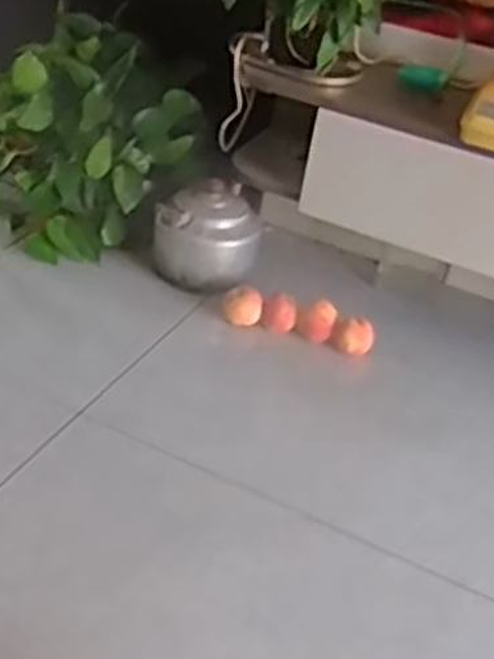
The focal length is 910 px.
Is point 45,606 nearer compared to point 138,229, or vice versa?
point 45,606

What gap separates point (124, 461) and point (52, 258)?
21.42 inches

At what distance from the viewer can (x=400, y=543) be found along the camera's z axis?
129.1cm

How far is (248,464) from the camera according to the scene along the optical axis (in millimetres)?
1395

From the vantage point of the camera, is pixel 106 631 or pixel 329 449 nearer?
pixel 106 631

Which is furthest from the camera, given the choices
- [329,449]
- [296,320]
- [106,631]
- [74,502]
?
[296,320]

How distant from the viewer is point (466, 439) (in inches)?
57.27

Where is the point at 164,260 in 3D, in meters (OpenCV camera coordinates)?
(-0.152, -0.125, 1.662)

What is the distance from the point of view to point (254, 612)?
1112 millimetres

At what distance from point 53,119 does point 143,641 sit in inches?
40.73

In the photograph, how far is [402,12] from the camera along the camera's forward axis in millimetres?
1670

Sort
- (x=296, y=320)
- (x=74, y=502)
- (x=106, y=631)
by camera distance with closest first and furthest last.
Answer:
(x=106, y=631) → (x=74, y=502) → (x=296, y=320)

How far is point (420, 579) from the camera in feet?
3.900

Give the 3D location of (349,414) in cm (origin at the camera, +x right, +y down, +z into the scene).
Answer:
(16.8, 14.0, 150.5)

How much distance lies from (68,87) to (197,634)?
1.068 meters

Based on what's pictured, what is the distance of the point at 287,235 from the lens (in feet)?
6.274

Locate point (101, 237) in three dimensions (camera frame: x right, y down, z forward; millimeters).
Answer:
(-277, -174, 1713)

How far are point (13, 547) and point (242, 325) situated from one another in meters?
0.645

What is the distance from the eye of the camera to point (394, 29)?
167.3 cm

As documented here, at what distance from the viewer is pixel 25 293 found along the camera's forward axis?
1685 mm

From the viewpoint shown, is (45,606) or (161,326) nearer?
(45,606)

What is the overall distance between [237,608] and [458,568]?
33.6cm

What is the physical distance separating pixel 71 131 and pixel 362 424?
77.0cm
